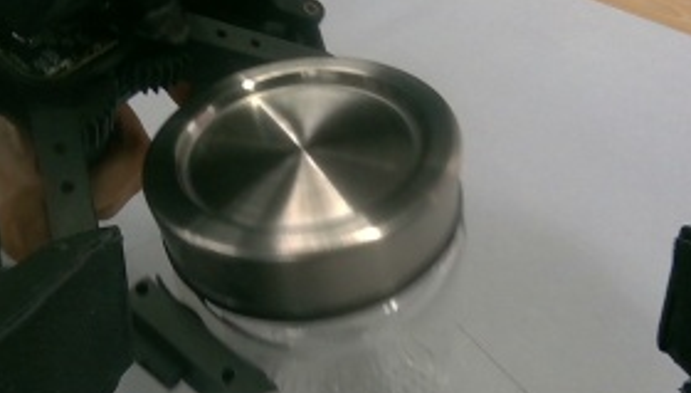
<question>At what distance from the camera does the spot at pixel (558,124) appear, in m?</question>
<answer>The depth is 0.352 meters.</answer>
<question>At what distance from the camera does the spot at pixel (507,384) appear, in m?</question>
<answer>The depth is 0.235 meters.</answer>
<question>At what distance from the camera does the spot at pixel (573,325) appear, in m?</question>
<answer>The depth is 0.251 meters.</answer>
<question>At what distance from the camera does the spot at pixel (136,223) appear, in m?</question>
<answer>The depth is 0.328 meters.</answer>
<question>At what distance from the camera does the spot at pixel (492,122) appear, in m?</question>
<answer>The depth is 0.360 meters.</answer>
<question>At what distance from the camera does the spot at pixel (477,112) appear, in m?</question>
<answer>The depth is 0.369 meters.</answer>
